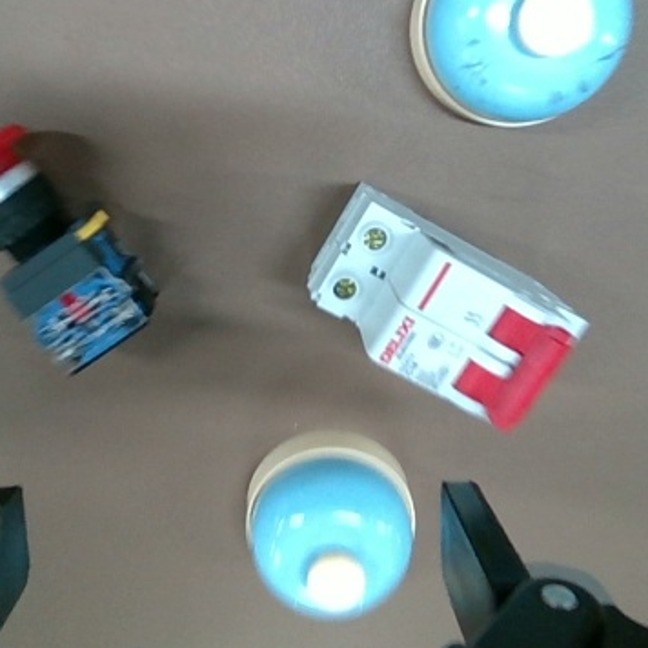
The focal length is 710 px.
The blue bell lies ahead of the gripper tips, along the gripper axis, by 7 cm.
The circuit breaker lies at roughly 19 cm from the camera.
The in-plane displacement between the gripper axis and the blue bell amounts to 3 cm right and 4 cm down.
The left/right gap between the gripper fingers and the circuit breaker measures 6 cm right.
